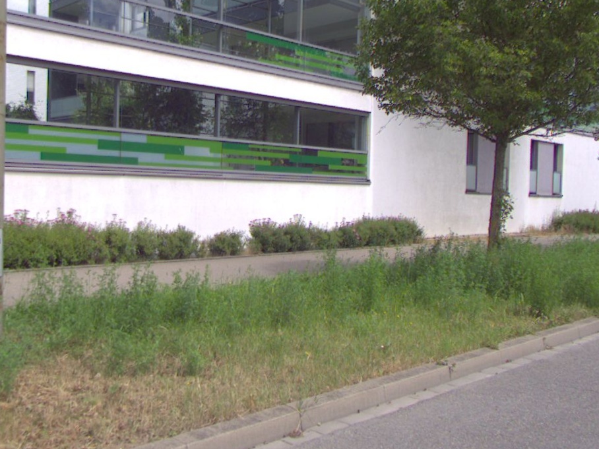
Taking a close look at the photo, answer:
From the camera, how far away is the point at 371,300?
820cm

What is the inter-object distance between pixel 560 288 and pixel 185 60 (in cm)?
943

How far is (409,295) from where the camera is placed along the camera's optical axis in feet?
30.0

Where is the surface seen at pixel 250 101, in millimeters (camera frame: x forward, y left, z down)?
(18636, 1411, -3392)

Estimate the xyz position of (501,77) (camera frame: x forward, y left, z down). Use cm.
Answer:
(1077, -306, -220)

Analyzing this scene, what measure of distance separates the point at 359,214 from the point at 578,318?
38.4 feet

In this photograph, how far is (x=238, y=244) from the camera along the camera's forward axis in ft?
46.9

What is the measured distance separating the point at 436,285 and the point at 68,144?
7.85 meters

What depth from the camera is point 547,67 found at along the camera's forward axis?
9.24 metres

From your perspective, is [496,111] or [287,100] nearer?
[496,111]

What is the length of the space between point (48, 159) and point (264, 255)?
5129mm

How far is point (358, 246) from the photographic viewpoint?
17.7 metres

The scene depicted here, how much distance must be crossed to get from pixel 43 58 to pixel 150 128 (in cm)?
405

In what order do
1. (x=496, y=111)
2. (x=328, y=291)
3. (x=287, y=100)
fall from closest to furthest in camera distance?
(x=328, y=291) → (x=496, y=111) → (x=287, y=100)

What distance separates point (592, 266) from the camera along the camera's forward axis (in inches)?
409

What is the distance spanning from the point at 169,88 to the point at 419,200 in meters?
9.99

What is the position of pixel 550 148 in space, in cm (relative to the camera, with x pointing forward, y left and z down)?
(3074, -1064, -326)

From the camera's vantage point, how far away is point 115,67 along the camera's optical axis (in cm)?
1332

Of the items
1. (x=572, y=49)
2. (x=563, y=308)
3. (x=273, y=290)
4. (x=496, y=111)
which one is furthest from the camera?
(x=572, y=49)

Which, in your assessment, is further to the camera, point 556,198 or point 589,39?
point 556,198

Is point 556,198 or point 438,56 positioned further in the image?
point 556,198

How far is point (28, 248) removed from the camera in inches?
415

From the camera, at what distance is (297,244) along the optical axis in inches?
623
